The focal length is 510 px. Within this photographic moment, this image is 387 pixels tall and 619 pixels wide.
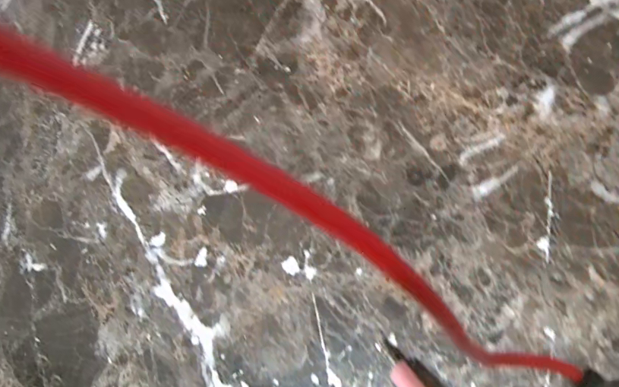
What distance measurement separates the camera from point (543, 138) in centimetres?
20.4

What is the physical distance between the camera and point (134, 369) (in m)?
0.332

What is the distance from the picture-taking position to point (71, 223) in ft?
1.309

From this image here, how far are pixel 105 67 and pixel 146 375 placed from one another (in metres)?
0.211

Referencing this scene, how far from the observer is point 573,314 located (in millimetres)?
187

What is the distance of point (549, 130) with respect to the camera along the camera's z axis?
20.2 centimetres

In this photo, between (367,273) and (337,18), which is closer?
(367,273)

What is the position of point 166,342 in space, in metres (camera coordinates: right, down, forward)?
(-0.071, 0.073, 0.321)

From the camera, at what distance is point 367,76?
268mm

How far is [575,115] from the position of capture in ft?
0.643

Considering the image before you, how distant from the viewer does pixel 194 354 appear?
0.307 metres

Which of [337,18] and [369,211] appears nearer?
[369,211]

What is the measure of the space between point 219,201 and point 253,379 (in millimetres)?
93

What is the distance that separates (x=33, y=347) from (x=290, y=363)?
0.204m

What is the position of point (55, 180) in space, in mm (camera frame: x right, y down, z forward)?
(-171, -13, 423)

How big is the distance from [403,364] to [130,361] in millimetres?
176

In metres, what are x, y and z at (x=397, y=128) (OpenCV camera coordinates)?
(0.045, -0.031, 0.251)

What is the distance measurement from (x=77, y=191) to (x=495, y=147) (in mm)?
299

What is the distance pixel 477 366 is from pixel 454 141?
9.1 cm

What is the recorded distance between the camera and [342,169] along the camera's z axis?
26.8 cm
